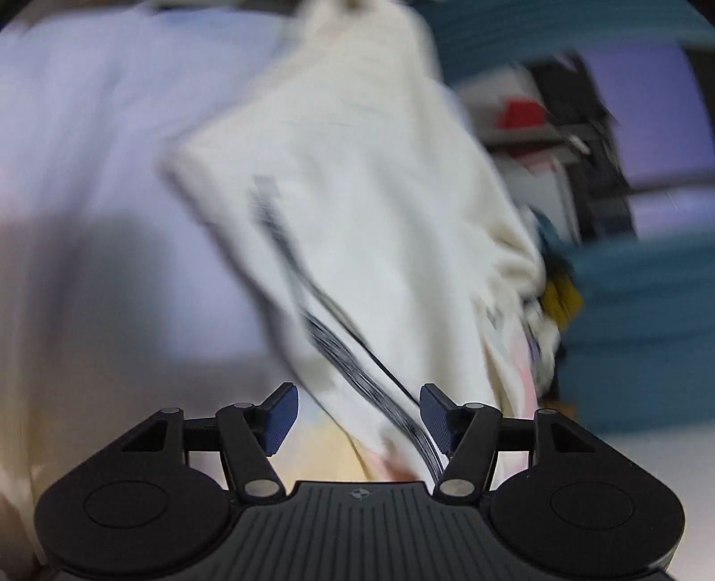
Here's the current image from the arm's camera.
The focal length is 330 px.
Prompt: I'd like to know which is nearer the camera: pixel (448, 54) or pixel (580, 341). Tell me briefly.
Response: Pixel (448, 54) is closer to the camera.

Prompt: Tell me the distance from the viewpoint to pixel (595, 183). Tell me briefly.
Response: Looks like 1.54 metres.

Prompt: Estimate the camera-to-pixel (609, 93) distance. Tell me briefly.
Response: Estimated at 1.24 metres.

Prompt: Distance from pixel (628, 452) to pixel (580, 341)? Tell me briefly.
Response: 0.94 metres or so.

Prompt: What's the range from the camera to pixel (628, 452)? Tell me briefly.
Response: Somewhere near 1.64 metres.

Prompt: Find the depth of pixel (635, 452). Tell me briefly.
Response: About 1.61 metres from the camera.

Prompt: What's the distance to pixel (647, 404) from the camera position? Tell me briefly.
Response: It's roughly 1.60 metres from the lens.

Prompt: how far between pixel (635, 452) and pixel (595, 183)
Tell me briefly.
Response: The distance is about 1.78 metres.

